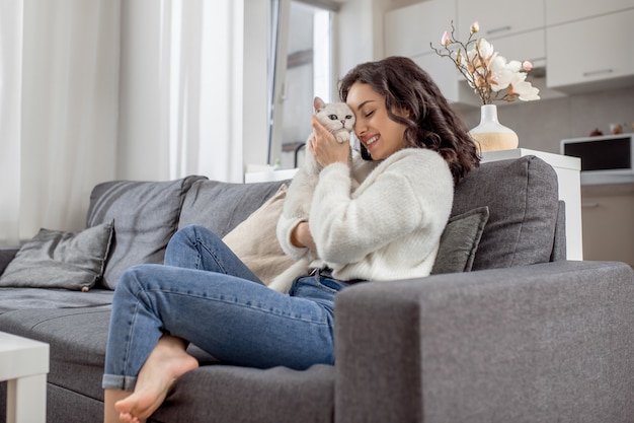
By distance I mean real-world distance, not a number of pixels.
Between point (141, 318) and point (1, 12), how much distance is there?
2.27m

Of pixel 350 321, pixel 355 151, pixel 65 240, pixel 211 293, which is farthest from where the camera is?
pixel 65 240

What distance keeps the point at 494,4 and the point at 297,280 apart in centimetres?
366

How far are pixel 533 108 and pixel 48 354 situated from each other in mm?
4100

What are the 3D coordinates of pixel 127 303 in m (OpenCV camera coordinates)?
(-0.35, 0.17, 1.22)

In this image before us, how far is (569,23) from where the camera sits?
4.22 meters

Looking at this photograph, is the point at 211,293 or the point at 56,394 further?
the point at 56,394

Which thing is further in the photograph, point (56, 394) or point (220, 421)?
point (56, 394)

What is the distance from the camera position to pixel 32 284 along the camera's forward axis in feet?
8.20

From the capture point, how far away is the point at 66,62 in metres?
3.18

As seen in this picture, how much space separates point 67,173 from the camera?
3.20 meters

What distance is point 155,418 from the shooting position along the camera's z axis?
126cm

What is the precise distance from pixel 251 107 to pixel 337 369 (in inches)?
106

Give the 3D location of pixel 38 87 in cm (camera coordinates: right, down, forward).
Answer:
(-128, -57, 308)

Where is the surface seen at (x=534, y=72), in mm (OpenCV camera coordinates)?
(1488, -950, 4586)

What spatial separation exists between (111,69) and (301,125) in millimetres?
1799

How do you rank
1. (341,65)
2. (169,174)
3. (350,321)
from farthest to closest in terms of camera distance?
(341,65)
(169,174)
(350,321)

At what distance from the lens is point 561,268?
1.31 metres

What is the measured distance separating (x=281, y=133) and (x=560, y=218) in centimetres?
308

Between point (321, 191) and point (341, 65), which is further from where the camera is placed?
point (341, 65)

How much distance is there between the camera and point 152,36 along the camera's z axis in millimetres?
3355

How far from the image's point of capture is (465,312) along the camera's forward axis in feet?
3.28

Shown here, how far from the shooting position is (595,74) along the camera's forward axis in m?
4.11
